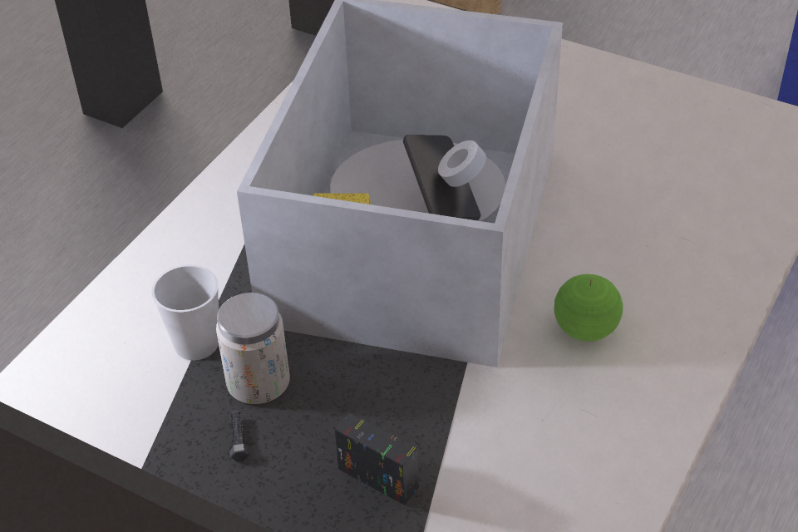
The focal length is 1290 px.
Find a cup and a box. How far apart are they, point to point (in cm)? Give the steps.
Cup: pixel (192, 323), depth ≈ 148.8 cm
Box: pixel (377, 458), depth ≈ 135.9 cm
Difference in the image plane ≈ 25.6 cm
Depth difference = 148.8 − 135.9 = 12.9 cm
Total distance = √(difference in the image plane² + depth difference²) = √(25.6² + 12.9²) = 28.7 cm
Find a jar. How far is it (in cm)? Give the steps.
Position in the image: (253, 348)
Opposite edges: (244, 294), (262, 402)
Apparent span = √((262 − 244)² + (402 − 294)²) = 109 px
Actual span ≈ 13.0 cm
Depth = focal length × actual span / apparent span = 1290 × 13.0 / 109 = 153.9 cm
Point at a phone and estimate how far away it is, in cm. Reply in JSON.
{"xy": [433, 184], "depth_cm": 160.5}
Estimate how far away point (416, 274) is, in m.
1.448
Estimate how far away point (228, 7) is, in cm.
356.0
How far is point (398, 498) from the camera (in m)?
1.386
